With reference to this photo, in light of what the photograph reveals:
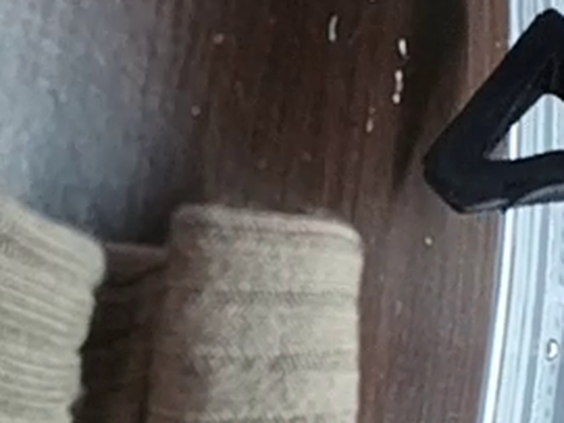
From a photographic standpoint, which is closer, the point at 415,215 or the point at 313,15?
the point at 313,15

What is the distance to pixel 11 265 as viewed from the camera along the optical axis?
0.067m

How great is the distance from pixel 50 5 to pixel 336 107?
70 mm

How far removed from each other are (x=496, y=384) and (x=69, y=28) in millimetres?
216

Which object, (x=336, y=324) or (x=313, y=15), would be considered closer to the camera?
(x=336, y=324)

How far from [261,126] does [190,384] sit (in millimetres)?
51

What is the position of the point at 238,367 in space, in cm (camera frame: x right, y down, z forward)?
(-0.5, 1.7, 7.5)

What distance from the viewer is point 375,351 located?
0.150m

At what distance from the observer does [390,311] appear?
15.7cm

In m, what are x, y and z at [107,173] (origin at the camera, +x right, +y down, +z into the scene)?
(-0.021, -0.005, 0.083)

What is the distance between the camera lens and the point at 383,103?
0.506 feet

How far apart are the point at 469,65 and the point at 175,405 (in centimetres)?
17.0

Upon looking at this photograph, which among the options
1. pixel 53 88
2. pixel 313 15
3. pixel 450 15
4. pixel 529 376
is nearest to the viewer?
pixel 53 88

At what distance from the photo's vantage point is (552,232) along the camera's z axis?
30.6cm

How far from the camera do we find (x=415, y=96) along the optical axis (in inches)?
6.74

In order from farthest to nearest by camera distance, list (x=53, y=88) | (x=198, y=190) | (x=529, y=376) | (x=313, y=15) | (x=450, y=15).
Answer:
1. (x=529, y=376)
2. (x=450, y=15)
3. (x=313, y=15)
4. (x=198, y=190)
5. (x=53, y=88)

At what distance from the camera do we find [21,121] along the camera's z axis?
7.2cm

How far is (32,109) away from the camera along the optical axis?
0.074 m

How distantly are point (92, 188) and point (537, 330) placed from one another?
261 mm

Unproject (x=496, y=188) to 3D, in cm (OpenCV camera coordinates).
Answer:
(4.9, -0.6, 15.5)

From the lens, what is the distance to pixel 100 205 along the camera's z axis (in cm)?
8.2

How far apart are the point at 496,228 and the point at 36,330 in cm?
19.7

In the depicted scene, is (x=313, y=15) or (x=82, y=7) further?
(x=313, y=15)
